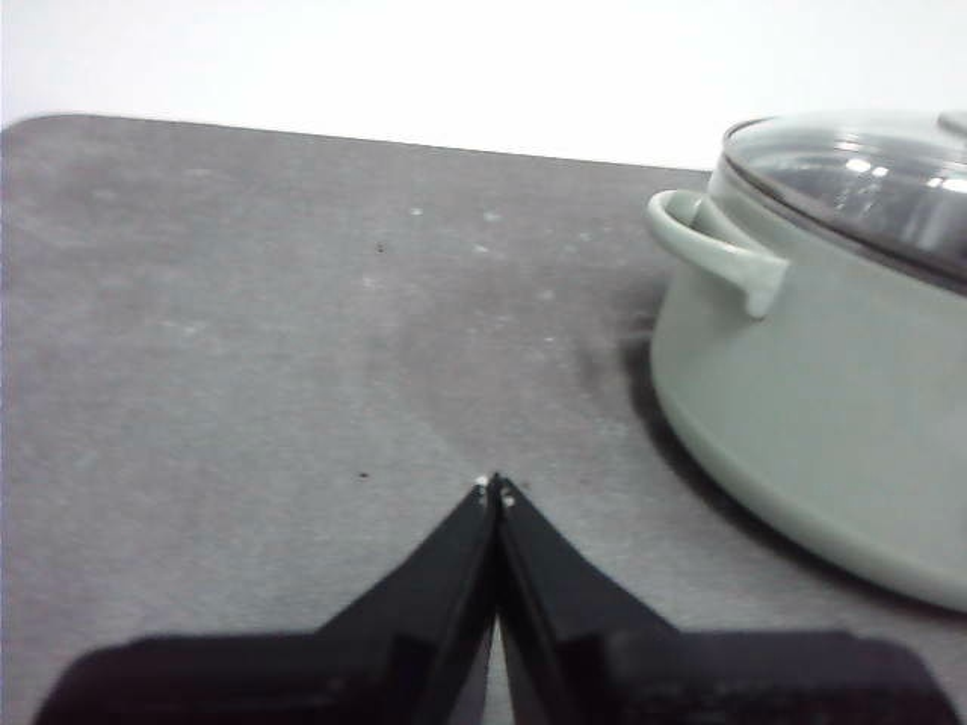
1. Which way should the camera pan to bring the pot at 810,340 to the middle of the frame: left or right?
right
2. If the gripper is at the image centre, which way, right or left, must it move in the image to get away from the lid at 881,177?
left
